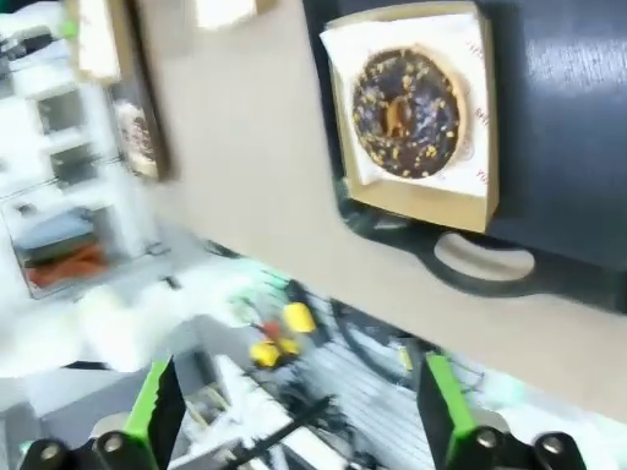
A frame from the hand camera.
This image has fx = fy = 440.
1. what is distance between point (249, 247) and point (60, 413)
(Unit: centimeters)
~496.9cm
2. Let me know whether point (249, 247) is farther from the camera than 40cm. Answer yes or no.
Yes
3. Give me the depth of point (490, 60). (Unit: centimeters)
~25.0cm
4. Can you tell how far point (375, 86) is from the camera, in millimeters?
~296mm
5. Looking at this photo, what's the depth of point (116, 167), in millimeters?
~4022mm
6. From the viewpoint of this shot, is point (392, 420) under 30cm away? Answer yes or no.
No
